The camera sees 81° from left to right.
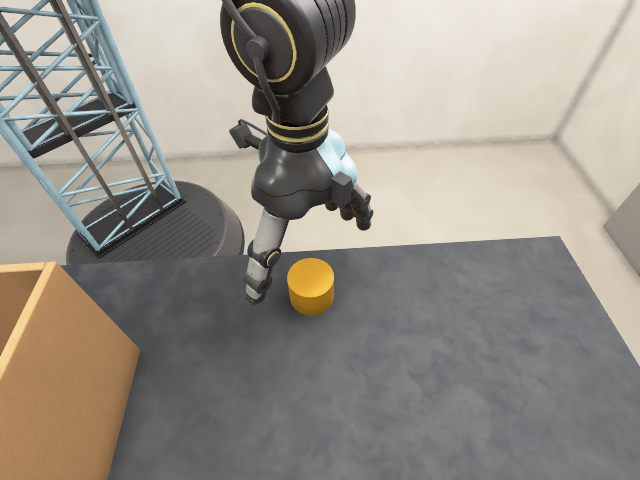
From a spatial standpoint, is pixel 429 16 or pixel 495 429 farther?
pixel 429 16

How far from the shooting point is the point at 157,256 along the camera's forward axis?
3.992ft

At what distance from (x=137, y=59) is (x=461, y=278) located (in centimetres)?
166.0

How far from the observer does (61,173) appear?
1.954 metres

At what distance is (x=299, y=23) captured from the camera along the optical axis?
24.5cm

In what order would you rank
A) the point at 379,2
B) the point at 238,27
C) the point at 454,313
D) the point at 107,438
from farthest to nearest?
the point at 379,2, the point at 454,313, the point at 107,438, the point at 238,27

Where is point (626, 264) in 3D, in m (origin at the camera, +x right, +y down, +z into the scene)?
(1.261, 0.101, 1.533)

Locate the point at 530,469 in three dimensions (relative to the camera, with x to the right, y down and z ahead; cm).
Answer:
(25.0, 27.3, 44.3)

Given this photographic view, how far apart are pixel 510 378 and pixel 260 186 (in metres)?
0.426

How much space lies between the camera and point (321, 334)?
1.823ft

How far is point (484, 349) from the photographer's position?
0.537 meters

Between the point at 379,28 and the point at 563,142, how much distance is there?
1207mm

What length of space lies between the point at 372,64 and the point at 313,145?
1540 mm

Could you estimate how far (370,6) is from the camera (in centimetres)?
150.9

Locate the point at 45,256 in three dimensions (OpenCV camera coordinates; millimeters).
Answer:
(-1184, 71, 1606)

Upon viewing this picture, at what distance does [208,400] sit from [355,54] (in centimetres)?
158.4

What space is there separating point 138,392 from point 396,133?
179.8 centimetres

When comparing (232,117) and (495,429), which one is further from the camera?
(232,117)

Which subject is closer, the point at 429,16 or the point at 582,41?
the point at 429,16

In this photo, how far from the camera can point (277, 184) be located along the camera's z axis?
359mm

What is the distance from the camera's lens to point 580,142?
188.8 cm

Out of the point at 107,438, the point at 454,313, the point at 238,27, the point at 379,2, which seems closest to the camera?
the point at 238,27

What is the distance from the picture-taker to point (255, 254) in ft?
1.387
